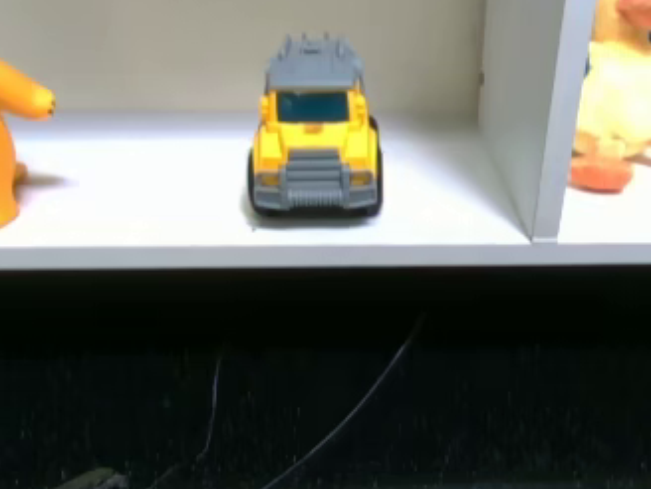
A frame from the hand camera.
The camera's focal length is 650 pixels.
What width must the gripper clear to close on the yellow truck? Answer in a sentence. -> From the image, the width of the yellow truck is estimated at 2.0 inches.
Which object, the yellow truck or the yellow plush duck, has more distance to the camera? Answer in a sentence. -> Of the yellow truck and the yellow plush duck, the one with the larger depth is the yellow plush duck.
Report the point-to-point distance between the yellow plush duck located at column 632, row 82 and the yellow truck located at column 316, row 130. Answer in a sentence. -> The 3D distance between the yellow plush duck and the yellow truck comes to 6.8 inches.
